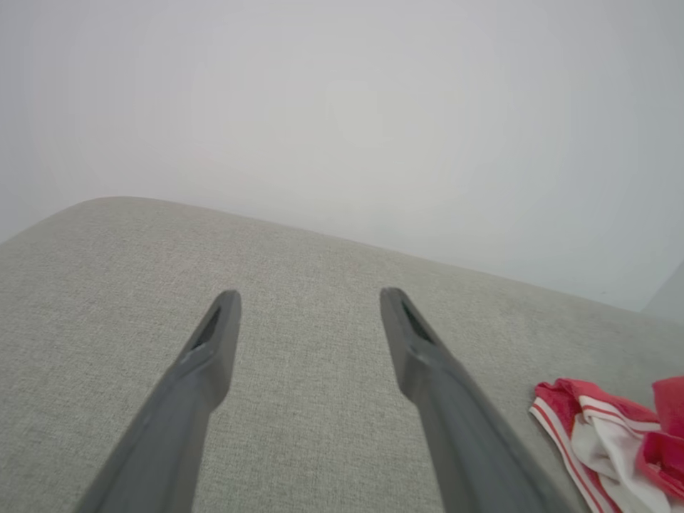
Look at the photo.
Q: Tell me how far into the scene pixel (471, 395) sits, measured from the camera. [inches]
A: The depth is 2.6 in.
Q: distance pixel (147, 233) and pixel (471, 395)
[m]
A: Roughly 0.390 m in a straight line.
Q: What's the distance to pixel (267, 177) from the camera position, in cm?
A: It's roughly 60.3 cm from the lens.
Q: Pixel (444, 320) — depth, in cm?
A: 33.5 cm or so.
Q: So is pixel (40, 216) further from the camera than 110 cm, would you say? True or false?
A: False.
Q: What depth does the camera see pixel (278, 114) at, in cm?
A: 55.4 cm, roughly.
